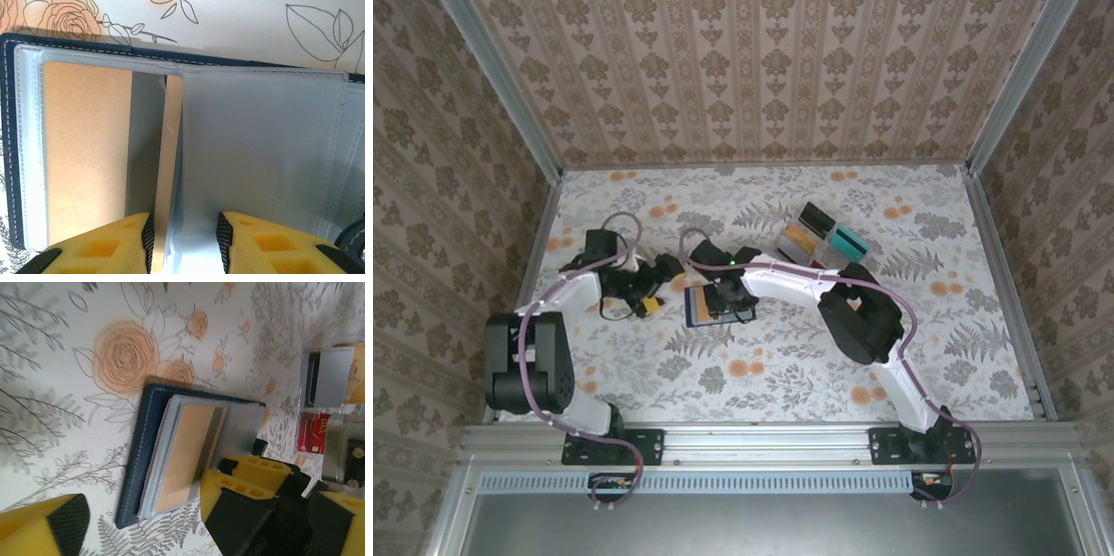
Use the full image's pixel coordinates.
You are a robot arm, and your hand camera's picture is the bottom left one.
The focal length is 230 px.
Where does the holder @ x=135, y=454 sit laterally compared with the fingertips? left 39 mm
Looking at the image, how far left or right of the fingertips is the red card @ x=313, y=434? right 187 mm
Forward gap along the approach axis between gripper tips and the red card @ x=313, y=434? about 254 mm
